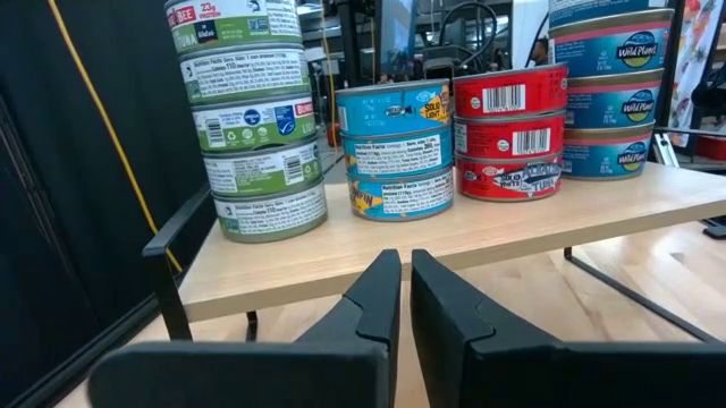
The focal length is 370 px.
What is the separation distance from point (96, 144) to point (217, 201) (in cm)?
163.9

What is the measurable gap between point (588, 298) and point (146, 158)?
1790mm

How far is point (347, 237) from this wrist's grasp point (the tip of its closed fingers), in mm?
159

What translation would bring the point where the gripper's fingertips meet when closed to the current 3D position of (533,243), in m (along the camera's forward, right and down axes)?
(0.130, 0.100, 0.004)

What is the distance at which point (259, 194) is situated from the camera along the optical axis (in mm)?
257

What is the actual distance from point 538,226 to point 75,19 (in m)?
1.80

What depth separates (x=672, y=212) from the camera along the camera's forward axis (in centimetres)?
25.5

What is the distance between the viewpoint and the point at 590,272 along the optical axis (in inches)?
17.40

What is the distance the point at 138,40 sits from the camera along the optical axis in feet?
4.97

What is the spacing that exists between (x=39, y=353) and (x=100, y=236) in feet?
1.73

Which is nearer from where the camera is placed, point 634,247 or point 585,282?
point 585,282

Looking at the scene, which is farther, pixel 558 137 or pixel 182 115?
pixel 182 115

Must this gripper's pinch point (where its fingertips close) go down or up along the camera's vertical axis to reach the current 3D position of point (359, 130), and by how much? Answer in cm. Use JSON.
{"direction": "up", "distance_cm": 7.5}

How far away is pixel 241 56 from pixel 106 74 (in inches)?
64.94

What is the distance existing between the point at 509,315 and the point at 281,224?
220 millimetres

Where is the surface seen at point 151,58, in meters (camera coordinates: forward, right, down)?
(1.561, -0.923, -0.647)

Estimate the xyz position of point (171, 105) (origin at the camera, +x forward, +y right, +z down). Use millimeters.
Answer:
(1663, -887, -469)

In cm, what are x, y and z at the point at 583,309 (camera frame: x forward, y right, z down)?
(38.1, 22.8, 10.6)

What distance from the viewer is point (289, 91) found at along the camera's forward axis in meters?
0.25

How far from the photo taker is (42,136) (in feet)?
4.68

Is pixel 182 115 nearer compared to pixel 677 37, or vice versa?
pixel 677 37

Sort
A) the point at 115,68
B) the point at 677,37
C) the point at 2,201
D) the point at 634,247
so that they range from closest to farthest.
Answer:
the point at 634,247, the point at 677,37, the point at 2,201, the point at 115,68

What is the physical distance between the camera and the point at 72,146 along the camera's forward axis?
1485mm

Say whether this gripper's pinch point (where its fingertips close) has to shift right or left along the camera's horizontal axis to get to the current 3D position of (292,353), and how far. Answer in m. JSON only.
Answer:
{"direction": "left", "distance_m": 0.017}

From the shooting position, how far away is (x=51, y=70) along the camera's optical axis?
138.7cm

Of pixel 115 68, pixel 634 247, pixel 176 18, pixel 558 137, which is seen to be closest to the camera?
pixel 176 18

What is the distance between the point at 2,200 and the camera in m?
1.26
